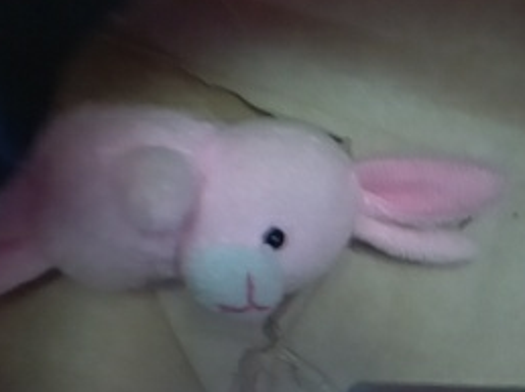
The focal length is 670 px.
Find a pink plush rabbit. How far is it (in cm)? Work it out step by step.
Position in the image: (200, 210)
Opposite edges: (217, 312), (233, 122)
Size in the image = √((233 − 217)² + (312 − 122)²) = 191 px
Actual size ≈ 3.6 cm
Distance from the camera = focal length × actual size / size in the image = 670 × 3.6 / 191 = 12.6 cm
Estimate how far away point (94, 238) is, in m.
0.121
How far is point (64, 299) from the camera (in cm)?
15.7
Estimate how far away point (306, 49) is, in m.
0.150
